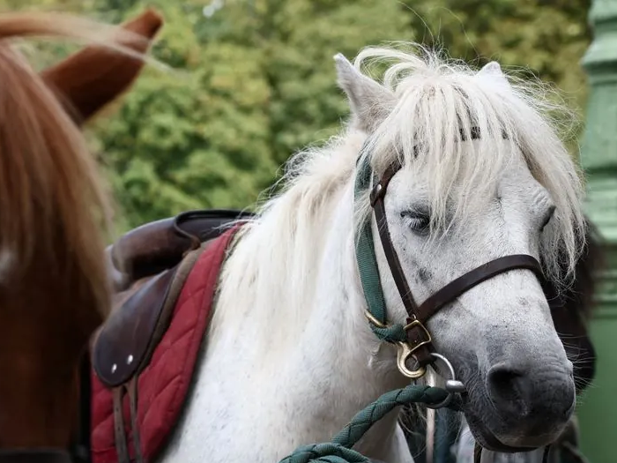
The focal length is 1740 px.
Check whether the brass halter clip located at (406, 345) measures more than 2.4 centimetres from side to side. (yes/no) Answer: yes
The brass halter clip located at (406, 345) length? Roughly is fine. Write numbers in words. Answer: ten centimetres
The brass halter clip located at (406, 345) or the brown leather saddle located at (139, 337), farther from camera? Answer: the brown leather saddle
